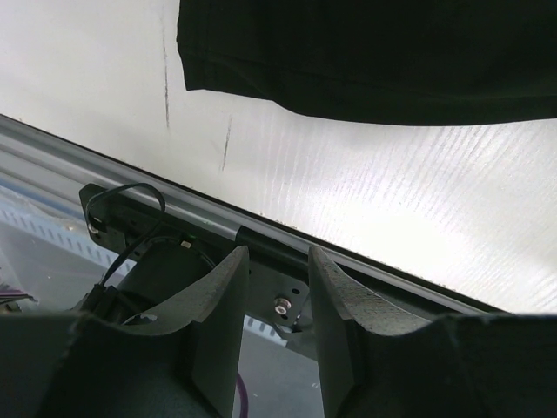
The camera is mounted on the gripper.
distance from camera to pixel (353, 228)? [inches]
8 in
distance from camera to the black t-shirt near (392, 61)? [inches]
6 in
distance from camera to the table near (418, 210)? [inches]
7 in
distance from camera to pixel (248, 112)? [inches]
7 in
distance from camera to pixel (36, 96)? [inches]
9 in
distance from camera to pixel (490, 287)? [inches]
8 in
